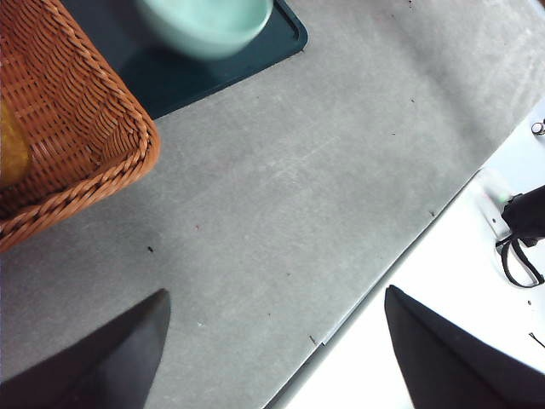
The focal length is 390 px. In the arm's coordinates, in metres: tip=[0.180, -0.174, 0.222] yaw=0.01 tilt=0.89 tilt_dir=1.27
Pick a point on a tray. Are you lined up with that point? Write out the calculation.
Tray: at (169, 77)
Where the gripper would land, going straight down: (185, 360)
Gap right in the image ≈ -0.044 m
Gap up in the image ≈ 0.246 m
Image right, in the arm's axes = (cos(yaw), sin(yaw)) = (cos(0.01), sin(0.01)) = (1.000, 0.010)
Image up, in the arm's axes = (-sin(yaw), cos(yaw)) = (-0.010, 1.000)
Move = gap right × image right + gap up × image up = -0.044 × (1.000, 0.010) + 0.246 × (-0.010, 1.000) = (-0.046, 0.246) m
New position = tip + move = (0.180, -0.174) + (-0.046, 0.246) = (0.134, 0.072) m
Distance to move = √((-0.046)² + 0.246²) = 0.250 m
Lined up (within 0.02 m)? 0.250 ≥ 0.02, so no
